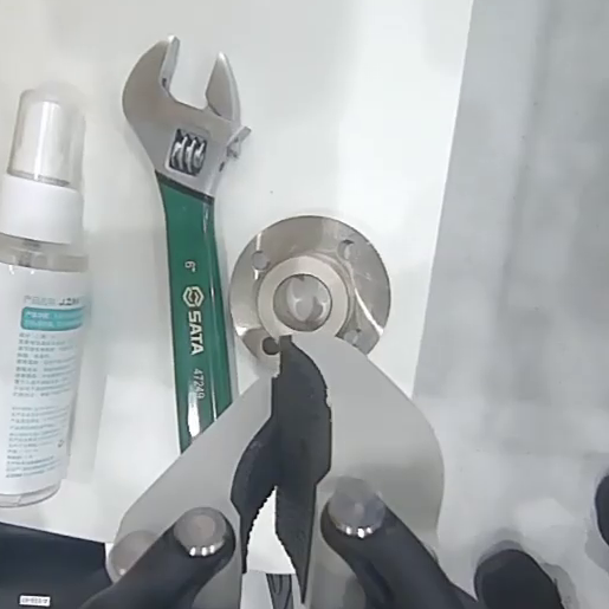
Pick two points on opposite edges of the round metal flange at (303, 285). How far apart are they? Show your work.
Physical size ≈ 5.6 cm
Opposite edges: (229, 291), (387, 280)
Size in the image = √((387 - 229)² + (291 - 280)²) = 158 px
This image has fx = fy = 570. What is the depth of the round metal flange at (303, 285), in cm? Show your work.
Distance = focal length · physical size / size in the image = 570 · 5.6 / 158 = 20.2 cm
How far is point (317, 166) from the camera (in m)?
0.19
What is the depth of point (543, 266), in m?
0.76
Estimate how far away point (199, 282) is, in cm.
20.1
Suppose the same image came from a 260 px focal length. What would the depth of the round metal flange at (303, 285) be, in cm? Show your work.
Distance = focal length · physical size / size in the image = 260 · 5.6 / 158 = 9.2 cm
